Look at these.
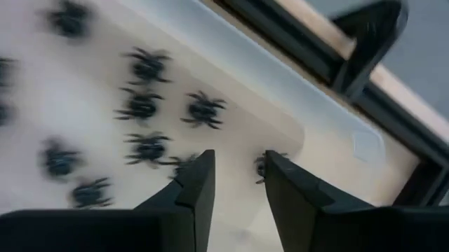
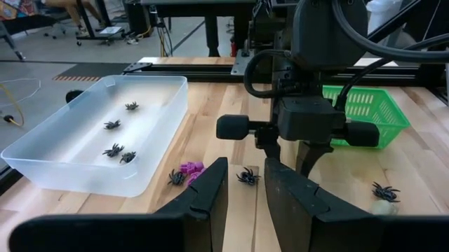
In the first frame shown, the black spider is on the left.
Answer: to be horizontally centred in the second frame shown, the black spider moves left.
